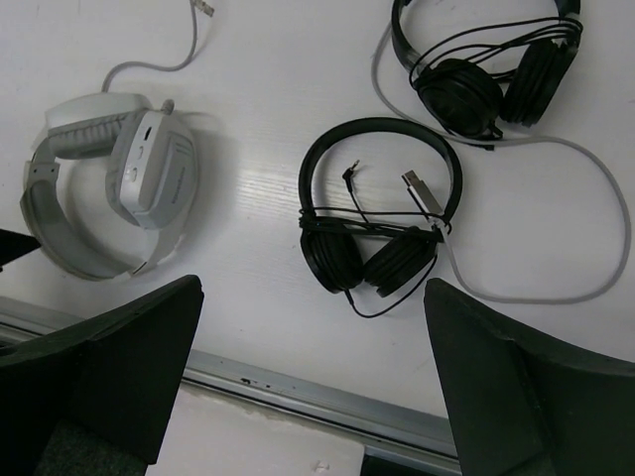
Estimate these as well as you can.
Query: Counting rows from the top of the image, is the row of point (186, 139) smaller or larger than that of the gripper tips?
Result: Smaller.
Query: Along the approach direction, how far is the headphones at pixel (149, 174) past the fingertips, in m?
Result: About 0.19 m.
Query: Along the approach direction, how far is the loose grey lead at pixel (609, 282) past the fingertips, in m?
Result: About 0.11 m.
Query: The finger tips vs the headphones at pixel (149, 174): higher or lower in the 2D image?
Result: Lower.
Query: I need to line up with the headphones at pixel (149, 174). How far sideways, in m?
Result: 0.16 m left.
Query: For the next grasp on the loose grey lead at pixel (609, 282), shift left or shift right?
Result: Right.
